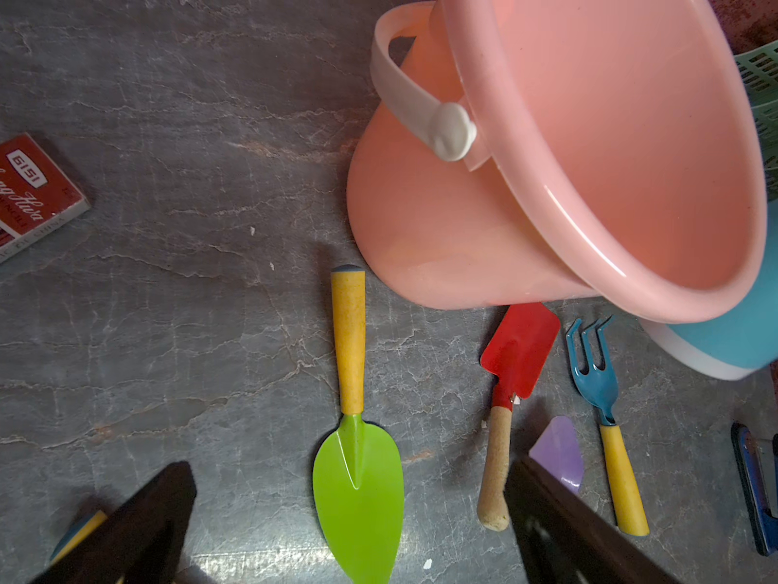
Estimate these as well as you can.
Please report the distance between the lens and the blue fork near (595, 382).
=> about 37.0 cm
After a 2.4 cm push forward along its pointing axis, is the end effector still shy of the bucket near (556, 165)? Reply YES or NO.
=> YES
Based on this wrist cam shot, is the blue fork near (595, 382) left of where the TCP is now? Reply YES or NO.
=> NO
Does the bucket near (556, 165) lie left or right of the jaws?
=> right
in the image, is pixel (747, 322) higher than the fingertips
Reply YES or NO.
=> YES
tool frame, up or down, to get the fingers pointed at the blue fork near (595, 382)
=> down
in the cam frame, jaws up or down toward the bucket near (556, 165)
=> up
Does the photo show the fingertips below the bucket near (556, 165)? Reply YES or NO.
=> YES
